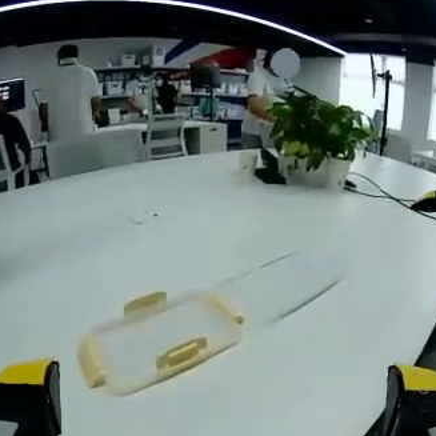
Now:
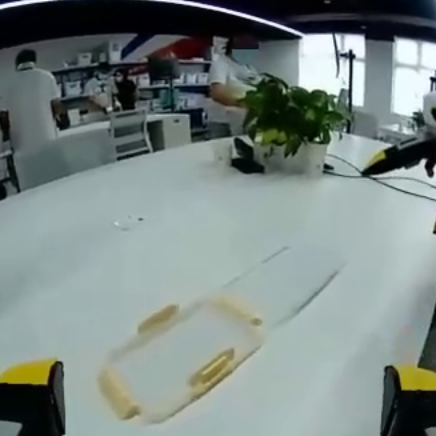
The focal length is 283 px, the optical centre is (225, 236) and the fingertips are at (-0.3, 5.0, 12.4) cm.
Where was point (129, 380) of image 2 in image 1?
[108, 355]
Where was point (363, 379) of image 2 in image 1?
[344, 384]
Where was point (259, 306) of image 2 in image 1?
[245, 306]
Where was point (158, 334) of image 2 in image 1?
[143, 317]
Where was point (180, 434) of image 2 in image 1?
[144, 407]
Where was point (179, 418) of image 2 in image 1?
[145, 393]
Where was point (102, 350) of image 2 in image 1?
[87, 323]
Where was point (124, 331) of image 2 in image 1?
[114, 312]
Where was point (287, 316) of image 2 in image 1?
[273, 318]
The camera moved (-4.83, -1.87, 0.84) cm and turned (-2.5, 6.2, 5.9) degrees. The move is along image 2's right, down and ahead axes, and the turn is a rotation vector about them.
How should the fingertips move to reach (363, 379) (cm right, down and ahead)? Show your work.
Match in image 1: (344, 384)
Lens distortion: too large to triangulate
Depth ~ 26.4 cm
Right of the camera ~ 15.7 cm
Down from the camera ~ 16.3 cm
Offset = (right, down, depth) - fingertips = (15.7, 16.3, 26.4) - (-0.3, 5.0, 12.4) = (16.0, 11.3, 14.0) cm
Between the fingers? no
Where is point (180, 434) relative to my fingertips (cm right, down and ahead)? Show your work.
Match in image 1: (144, 407)
Lens distortion: too large to triangulate
Depth ~ 22.0 cm
Right of the camera ~ -4.3 cm
Down from the camera ~ 19.0 cm
Offset = (right, down, depth) - fingertips = (-4.3, 19.0, 22.0) - (-0.3, 5.0, 12.4) = (-4.0, 14.0, 9.6) cm
Between the fingers? no
